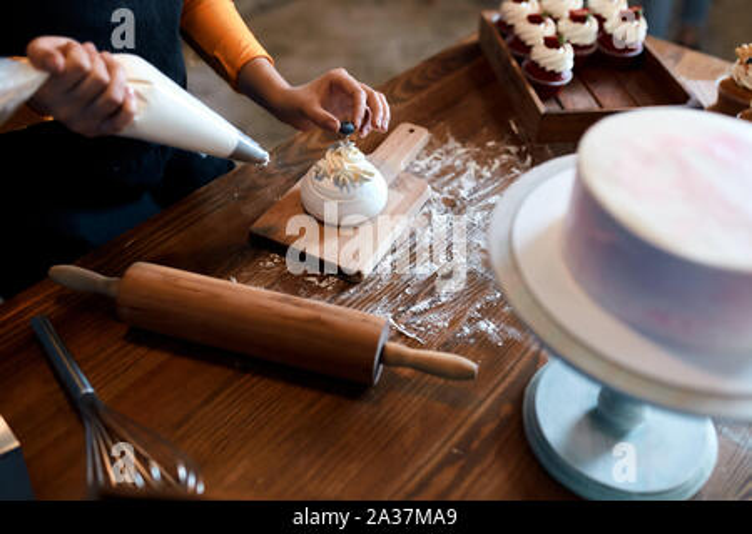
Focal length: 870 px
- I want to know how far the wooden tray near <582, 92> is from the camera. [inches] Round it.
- ~44 in
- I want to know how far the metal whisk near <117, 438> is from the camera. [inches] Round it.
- ~29 in
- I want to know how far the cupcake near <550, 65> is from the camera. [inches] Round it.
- ~42 in
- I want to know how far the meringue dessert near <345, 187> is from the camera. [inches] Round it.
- ~35 in
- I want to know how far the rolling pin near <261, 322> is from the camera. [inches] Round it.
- ~31 in
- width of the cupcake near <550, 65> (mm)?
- ~60 mm
